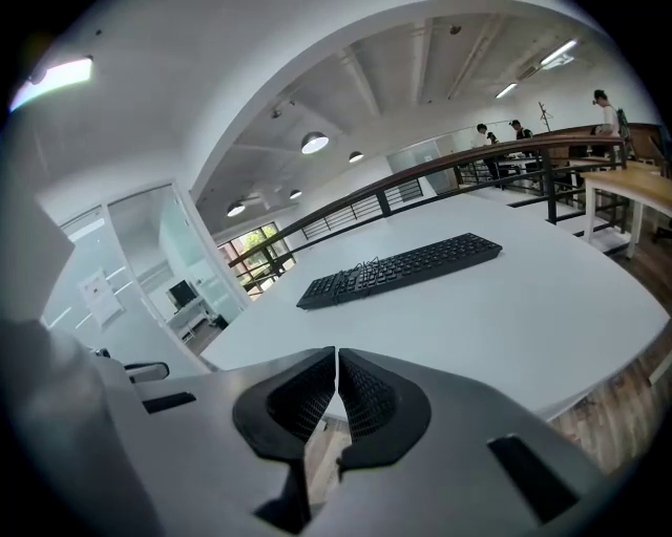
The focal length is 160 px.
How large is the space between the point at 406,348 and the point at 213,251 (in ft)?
7.54

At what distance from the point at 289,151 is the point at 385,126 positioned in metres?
3.60

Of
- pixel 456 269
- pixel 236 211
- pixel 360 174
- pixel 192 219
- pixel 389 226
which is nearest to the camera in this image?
pixel 456 269

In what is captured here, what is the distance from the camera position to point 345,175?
599.2 cm

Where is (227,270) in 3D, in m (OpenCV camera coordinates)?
(-1.429, -0.006, 1.848)

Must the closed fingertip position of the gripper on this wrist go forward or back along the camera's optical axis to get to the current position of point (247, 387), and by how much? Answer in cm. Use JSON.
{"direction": "back", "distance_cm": 5.0}

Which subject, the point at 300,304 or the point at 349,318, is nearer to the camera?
the point at 349,318

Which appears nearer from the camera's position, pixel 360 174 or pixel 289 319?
pixel 289 319

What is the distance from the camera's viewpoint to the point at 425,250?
32.7 cm

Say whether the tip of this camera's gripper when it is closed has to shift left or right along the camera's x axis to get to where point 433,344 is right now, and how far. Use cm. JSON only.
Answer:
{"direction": "right", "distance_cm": 12.5}

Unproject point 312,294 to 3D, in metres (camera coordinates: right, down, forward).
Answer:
(-0.057, 0.057, 0.376)

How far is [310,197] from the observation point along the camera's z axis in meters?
6.77

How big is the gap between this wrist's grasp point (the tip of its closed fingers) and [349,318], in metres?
0.18

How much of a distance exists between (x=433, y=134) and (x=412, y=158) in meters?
1.32

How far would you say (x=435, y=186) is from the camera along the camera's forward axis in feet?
15.51

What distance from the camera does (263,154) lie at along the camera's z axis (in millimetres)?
3676

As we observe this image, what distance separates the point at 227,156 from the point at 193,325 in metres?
4.14

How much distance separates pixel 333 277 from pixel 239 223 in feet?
18.70

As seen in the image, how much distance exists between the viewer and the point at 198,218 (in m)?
1.59

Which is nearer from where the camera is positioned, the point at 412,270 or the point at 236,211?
the point at 412,270

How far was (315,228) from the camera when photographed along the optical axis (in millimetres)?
7184

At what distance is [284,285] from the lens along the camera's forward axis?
62.6 cm

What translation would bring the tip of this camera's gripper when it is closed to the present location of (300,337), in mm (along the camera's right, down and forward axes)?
(-62, 76, 184)

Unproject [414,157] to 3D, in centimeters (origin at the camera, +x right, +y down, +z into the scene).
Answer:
(299.8, -434.1, 498.7)

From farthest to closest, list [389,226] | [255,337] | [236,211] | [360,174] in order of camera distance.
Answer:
[360,174], [236,211], [389,226], [255,337]

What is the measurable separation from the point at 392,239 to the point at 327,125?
5495 millimetres

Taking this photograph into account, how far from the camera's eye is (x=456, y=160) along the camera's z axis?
68.1 cm
